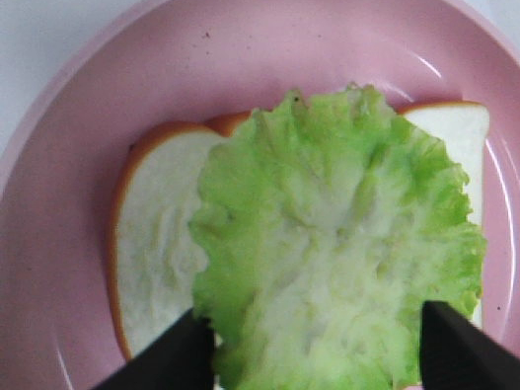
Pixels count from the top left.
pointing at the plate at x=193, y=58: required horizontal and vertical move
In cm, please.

left 3.6 / up 6.3

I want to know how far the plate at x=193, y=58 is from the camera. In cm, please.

14.9

